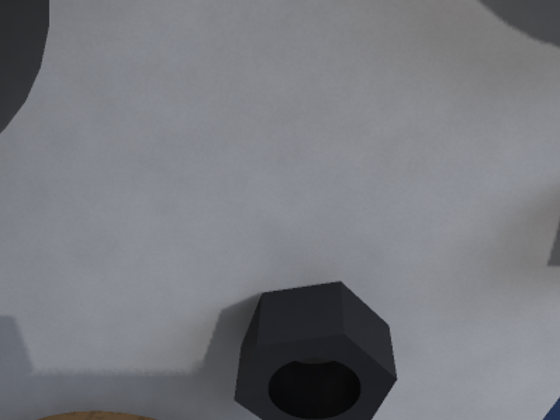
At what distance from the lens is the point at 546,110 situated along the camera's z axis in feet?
0.435

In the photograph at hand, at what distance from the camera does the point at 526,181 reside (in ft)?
0.469

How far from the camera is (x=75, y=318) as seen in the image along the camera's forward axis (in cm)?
17.4

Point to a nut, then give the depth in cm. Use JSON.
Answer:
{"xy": [315, 386], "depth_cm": 17.4}

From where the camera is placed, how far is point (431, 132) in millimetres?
137

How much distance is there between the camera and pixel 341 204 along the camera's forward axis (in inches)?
5.87

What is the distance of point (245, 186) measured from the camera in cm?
14.7

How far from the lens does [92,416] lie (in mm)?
196

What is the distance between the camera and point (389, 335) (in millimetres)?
167
